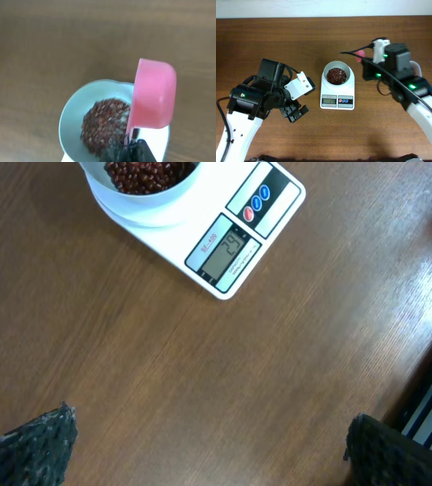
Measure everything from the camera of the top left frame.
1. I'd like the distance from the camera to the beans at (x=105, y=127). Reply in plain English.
The camera is 12.3 inches from the beans at (x=105, y=127).
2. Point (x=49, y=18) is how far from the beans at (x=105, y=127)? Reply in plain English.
Approximately 13.6 inches.
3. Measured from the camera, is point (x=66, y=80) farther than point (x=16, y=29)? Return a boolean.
false
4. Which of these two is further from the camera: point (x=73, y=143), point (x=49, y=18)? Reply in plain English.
Point (x=49, y=18), I'd say.
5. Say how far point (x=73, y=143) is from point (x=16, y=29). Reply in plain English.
Close to 15.4 inches.
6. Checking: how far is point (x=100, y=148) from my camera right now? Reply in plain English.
Point (x=100, y=148) sits about 11.9 inches away.
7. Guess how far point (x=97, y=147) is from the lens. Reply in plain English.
It's roughly 12.0 inches from the lens.
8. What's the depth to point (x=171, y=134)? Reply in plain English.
Its depth is about 12.6 inches.
